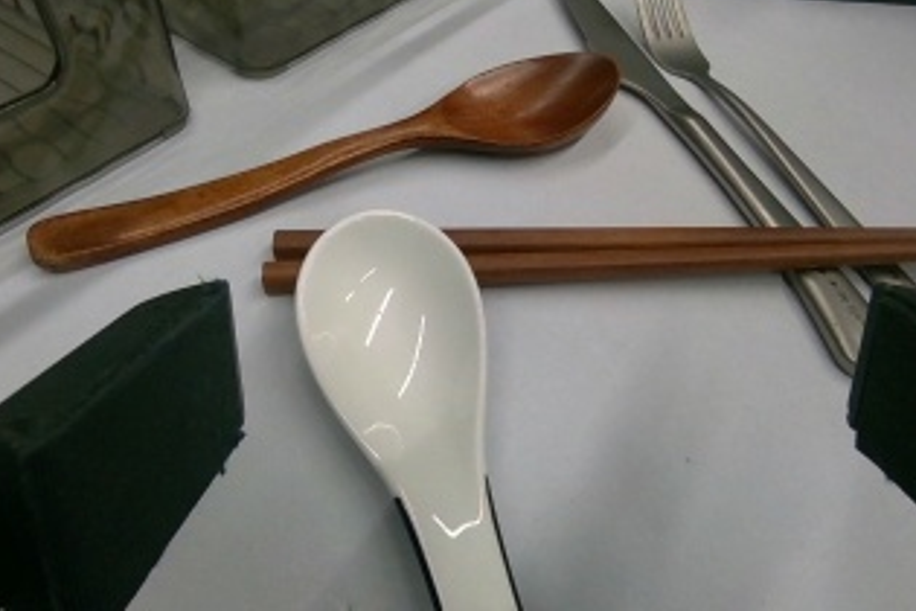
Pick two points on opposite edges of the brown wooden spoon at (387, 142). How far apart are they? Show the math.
Physical size ≈ 18.0 cm
Edge pixels: (28, 232), (617, 85)
Size in pixels = √((617 − 28)² + (232 − 85)²) = 607 px
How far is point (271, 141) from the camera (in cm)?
20.3
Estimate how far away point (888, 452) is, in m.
0.080
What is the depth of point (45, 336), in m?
0.150
